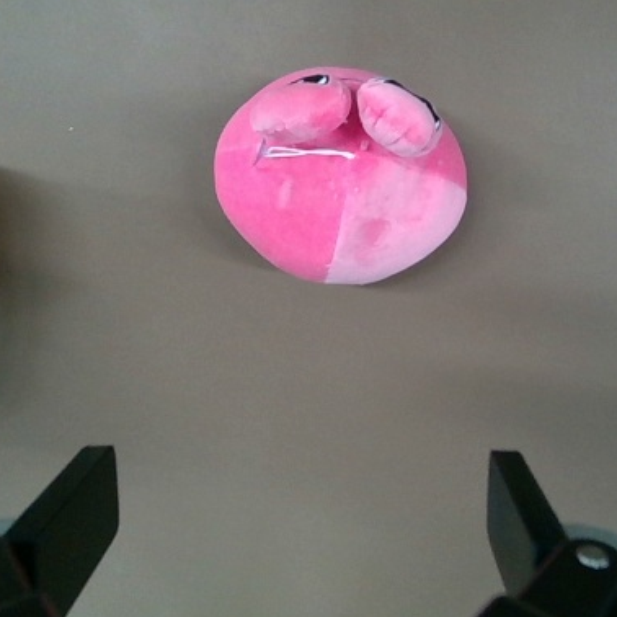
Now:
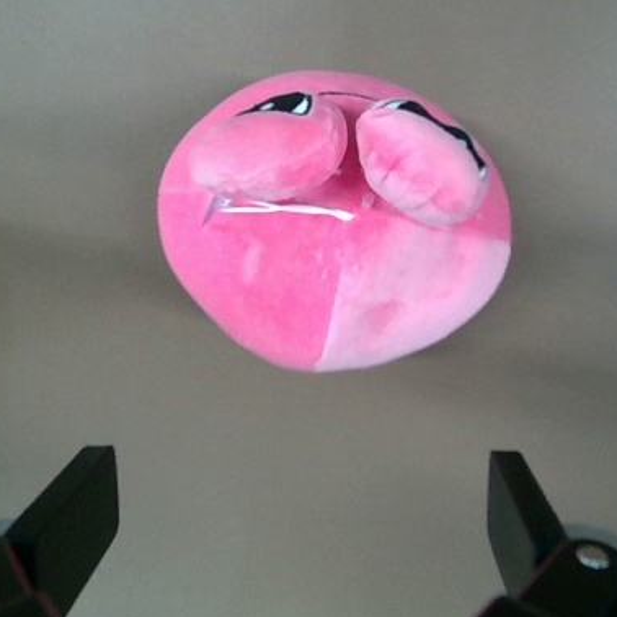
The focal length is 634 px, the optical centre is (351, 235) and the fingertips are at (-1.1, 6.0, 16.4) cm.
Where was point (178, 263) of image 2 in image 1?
[230, 202]
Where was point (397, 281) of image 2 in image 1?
[384, 203]
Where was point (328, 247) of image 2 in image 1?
[338, 177]
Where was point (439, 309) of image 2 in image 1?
[415, 231]
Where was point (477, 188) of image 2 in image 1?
[433, 130]
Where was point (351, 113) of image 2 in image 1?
[353, 89]
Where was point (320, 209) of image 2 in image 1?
[333, 151]
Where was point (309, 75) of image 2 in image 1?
[324, 69]
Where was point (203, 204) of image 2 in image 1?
[252, 154]
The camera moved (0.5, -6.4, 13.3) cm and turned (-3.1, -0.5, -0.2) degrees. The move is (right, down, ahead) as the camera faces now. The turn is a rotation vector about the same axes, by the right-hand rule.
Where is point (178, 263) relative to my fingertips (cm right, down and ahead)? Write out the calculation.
In image 1: (230, 202)
Lens distortion: small
Corrected for the turn = (230, 202) rotated by (3.1, 0.5, 0.2) degrees = (235, 167)
Shift in y = 167 - 263 = -96 px
Pixels from centre = 167 - 235 = -68 px
Depth = (focal length · move down - pixels from centre · move ahead) / shift = (634 · (-6.4) - (-68) · 13.3) / (-96) = (-4057.6 - (-904.4)) / (-96) = -3153.2 / (-96) = 32.8 cm
Right of the camera = (x - centre x) · depth / focal length = (178 - 351) · 32.8 / 634 = -9.0 cm
Down from the camera = (y - centre y) · depth / focal length = (263 - 235) · 32.8 / 634 = 1.4 cm
From the fingertips = (right, down, depth) - fingertips = (-9.0, 1.4, 32.8) - (-1.1, 6.0, 16.4) = (-7.9, -4.6, 16.4) cm
Between the fingers? no
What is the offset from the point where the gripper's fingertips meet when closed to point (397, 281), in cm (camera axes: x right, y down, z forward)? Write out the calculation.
In image 1: (384, 203)
Lens distortion: small
Corrected for the turn = (384, 203) rotated by (3.1, 0.5, 0.2) degrees = (390, 169)
Shift in y = 169 - 281 = -112 px
Pixels from centre = 169 - 235 = -66 px
Depth = (focal length · move down - pixels from centre · move ahead) / shift = (634 · (-6.4) - (-66) · 13.3) / (-112) = (-4057.6 - (-877.8)) / (-112) = -3179.8 / (-112) = 28.4 cm
Right of the camera = (x - centre x) · depth / focal length = (397 - 351) · 28.4 / 634 = 2.1 cm
Down from the camera = (y - centre y) · depth / focal length = (281 - 235) · 28.4 / 634 = 2.1 cm
From the fingertips = (right, down, depth) - fingertips = (2.1, 2.1, 28.4) - (-1.1, 6.0, 16.4) = (3.2, -3.9, 12.0) cm
Between the fingers? no
